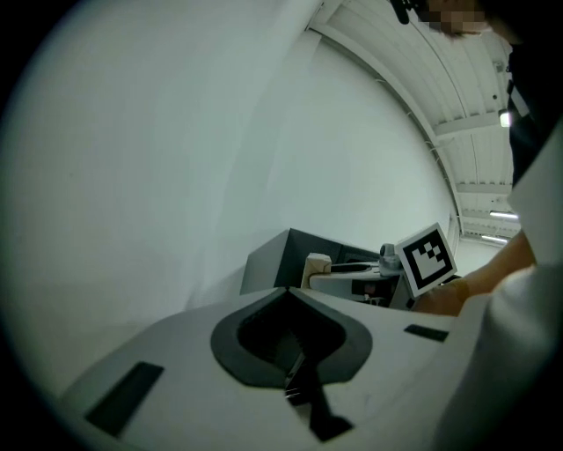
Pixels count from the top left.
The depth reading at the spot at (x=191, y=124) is 36.9 centimeters.
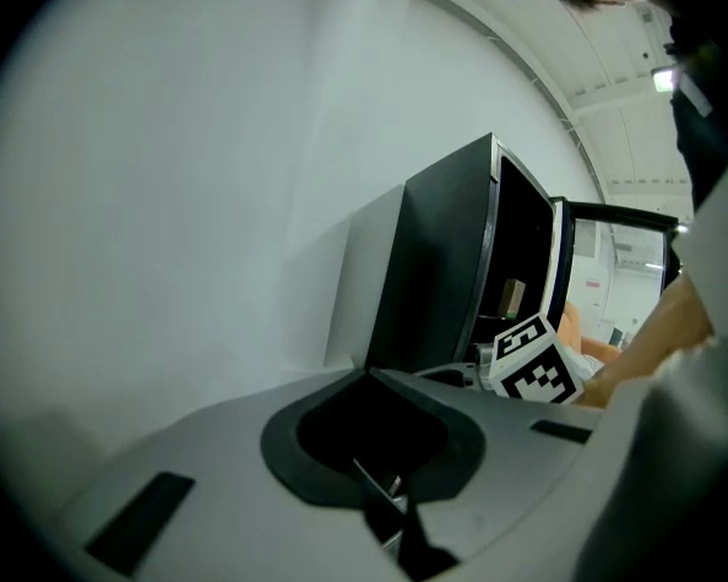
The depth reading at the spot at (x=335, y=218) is 46.7 centimeters.
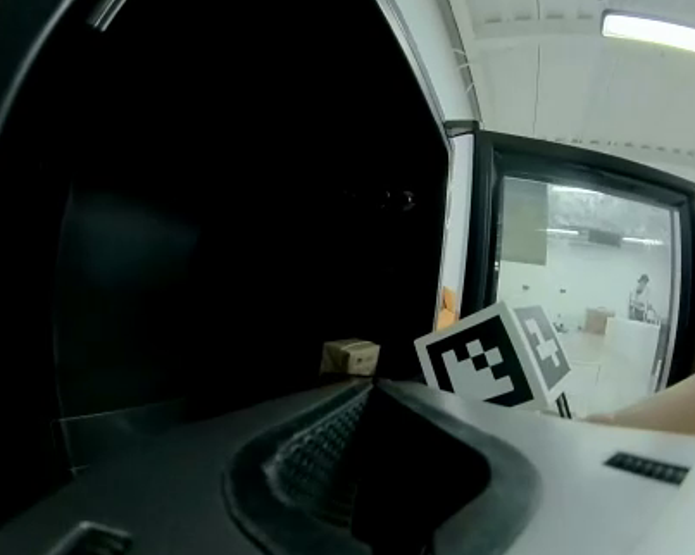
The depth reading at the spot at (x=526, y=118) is 233.9 centimeters.
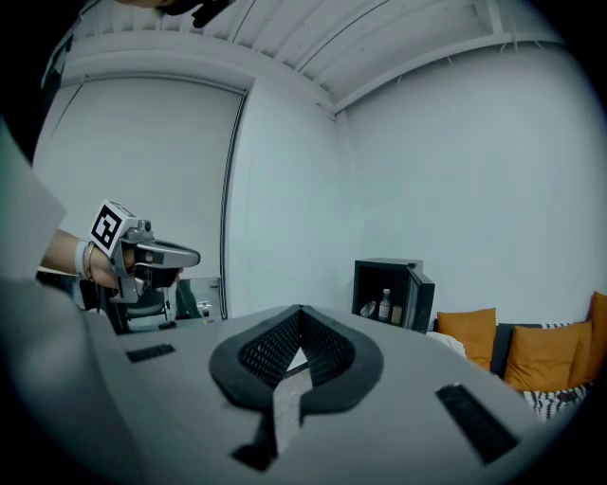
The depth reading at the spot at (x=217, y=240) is 90.5 centimeters.
